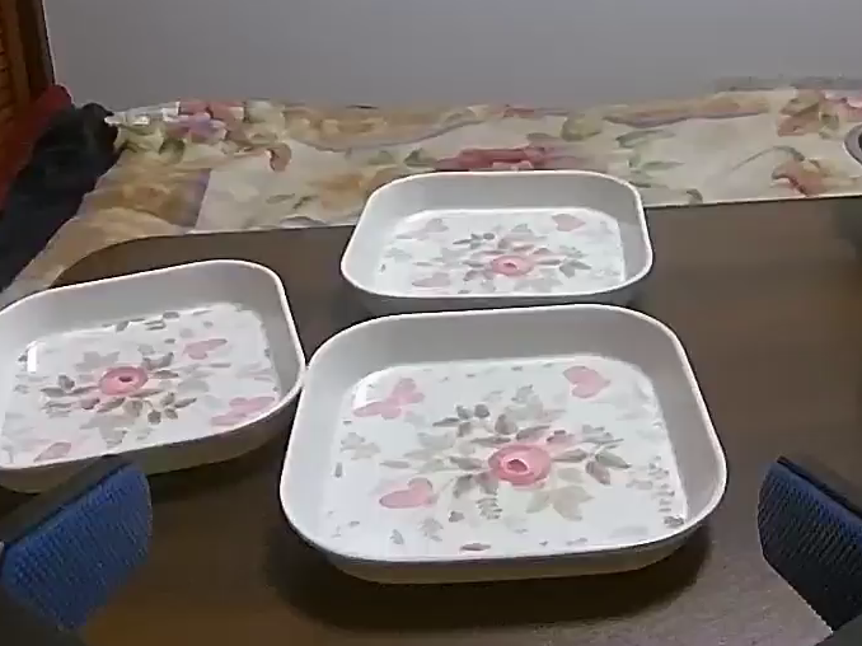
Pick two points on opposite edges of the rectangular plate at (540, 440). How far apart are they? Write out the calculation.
Physical span ≈ 15.4 cm
Edge pixels: (286, 454), (714, 433)
Apparent span = √((714 - 286)² + (454 - 433)²) = 429 px
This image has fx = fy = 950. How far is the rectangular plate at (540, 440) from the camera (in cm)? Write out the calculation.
Depth = focal length × physical span / apparent span = 950 × 15.4 / 429 = 34.1 cm
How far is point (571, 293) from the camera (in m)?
0.459
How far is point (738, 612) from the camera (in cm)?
27.0
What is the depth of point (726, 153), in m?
1.379
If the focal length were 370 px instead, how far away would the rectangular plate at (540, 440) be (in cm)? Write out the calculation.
Depth = focal length × physical span / apparent span = 370 × 15.4 / 429 = 13.3 cm
